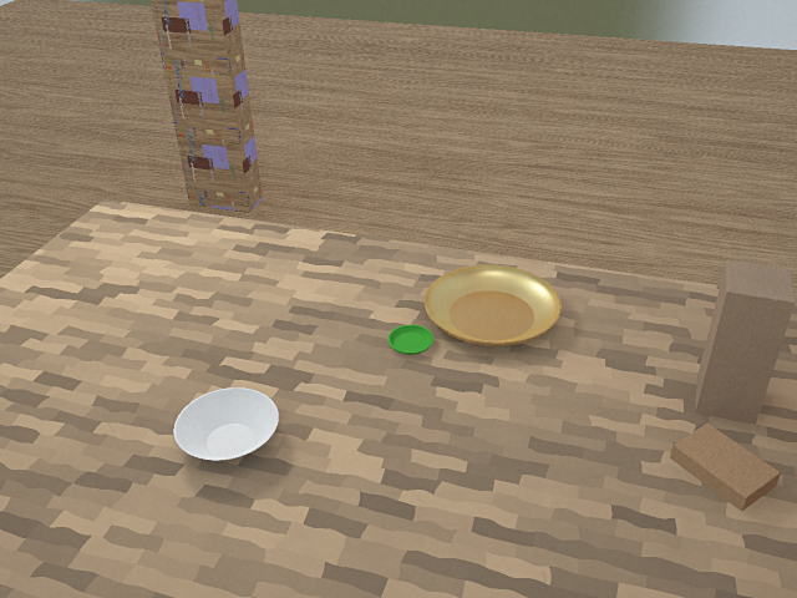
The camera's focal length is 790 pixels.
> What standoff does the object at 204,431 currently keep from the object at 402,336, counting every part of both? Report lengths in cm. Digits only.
17.8
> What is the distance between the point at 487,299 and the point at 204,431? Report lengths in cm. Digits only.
42.0
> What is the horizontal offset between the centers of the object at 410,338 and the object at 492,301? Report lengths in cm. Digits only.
12.2
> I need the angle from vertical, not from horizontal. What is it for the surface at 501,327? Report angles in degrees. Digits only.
90
